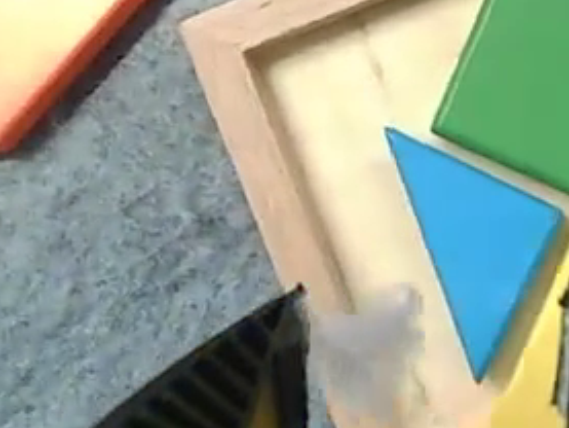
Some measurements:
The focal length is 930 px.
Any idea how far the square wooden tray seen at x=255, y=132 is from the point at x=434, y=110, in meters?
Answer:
0.033 m.
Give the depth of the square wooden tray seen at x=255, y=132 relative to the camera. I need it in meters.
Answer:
0.169 m.
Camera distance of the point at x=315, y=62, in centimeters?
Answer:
17.1 cm.
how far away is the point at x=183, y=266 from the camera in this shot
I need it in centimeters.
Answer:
18.4 cm.
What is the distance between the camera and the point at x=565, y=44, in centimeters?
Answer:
15.3 cm.
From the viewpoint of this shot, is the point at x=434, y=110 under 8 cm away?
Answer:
No.
